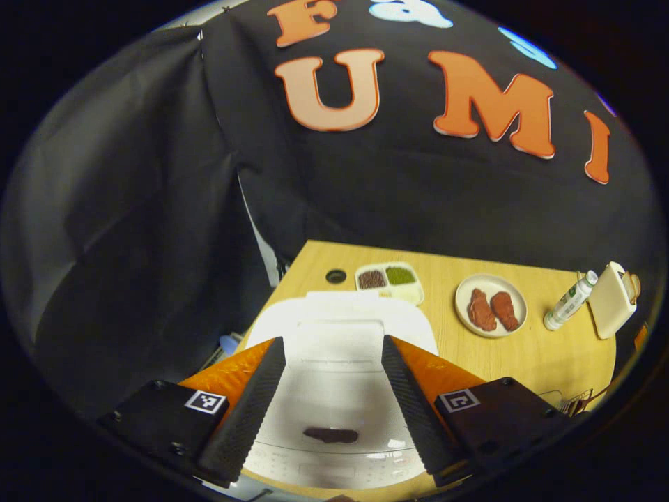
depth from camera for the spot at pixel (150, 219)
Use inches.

20.1 in

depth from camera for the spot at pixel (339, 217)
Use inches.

29.3 in

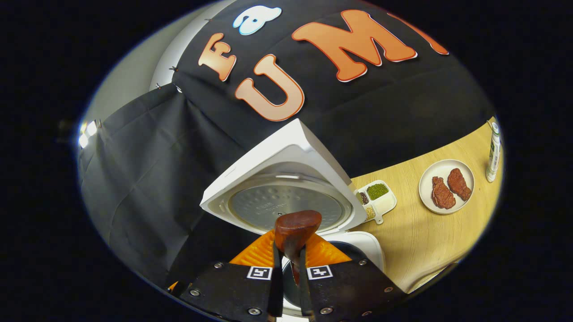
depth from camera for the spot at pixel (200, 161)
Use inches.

34.3 in

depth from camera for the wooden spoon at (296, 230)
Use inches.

3.4 in

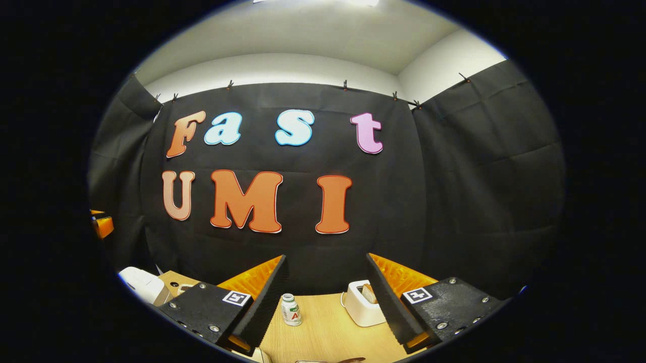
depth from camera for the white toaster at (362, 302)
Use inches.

13.9 in

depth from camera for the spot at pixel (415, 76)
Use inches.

49.0 in

